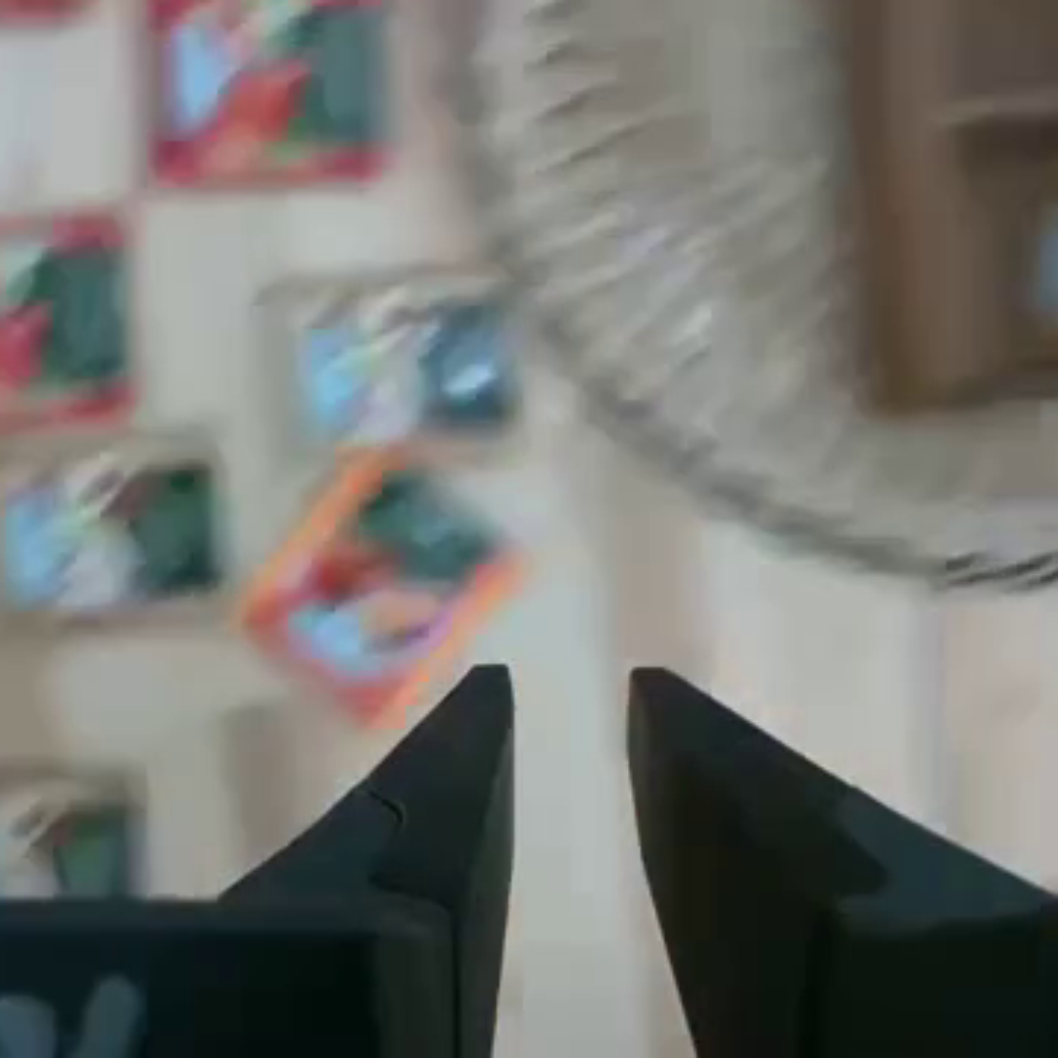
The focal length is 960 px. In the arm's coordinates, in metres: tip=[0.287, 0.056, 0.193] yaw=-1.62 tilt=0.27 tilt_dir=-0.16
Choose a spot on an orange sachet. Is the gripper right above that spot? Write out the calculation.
Orange sachet: pixel (383, 577)
Going straight down, the gripper lands at: (491, 536)
Offset right in the image ≈ -0.036 m
Offset up in the image ≈ -0.013 m
Image right, in the arm's axes = (cos(yaw), sin(yaw)) = (cos(-1.62), sin(-1.62)) = (-0.049, -0.999)
Image up, in the arm's axes = (-sin(yaw), cos(yaw)) = (0.999, -0.049)
Move = offset right × image right + offset up × image up = -0.036 × (-0.049, -0.999) + (-0.013) × (0.999, -0.049) = (-0.011, 0.037) m
New position = tip + move = (0.287, 0.056) + (-0.011, 0.037) = (0.276, 0.093) m
Distance to move = √((-0.011)² + 0.037²) = 0.039 m
Lined up (within 0.02 m)? 0.039 ≥ 0.02, so no
